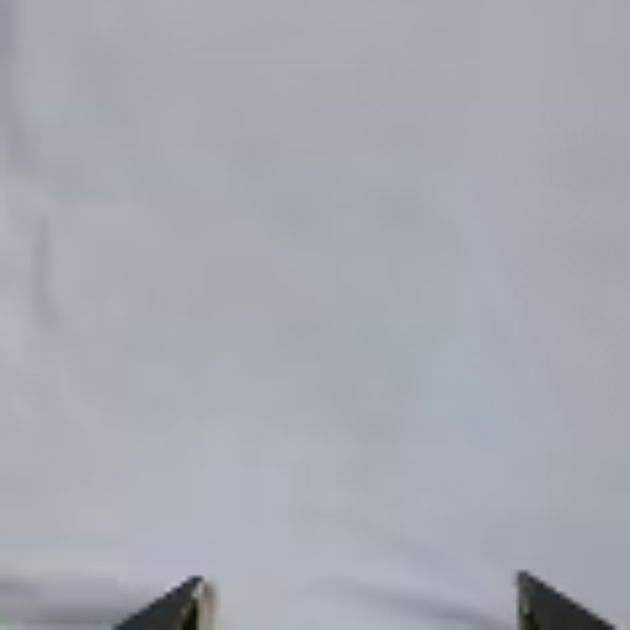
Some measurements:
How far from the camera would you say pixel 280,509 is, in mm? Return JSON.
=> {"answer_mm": 359}
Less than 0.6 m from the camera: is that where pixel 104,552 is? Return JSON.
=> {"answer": true}
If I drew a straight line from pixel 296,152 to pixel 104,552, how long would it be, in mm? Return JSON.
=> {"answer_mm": 146}
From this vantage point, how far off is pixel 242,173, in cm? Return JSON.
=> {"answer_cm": 34.4}
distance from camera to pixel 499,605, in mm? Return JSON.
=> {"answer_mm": 335}
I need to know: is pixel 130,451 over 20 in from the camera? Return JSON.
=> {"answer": false}
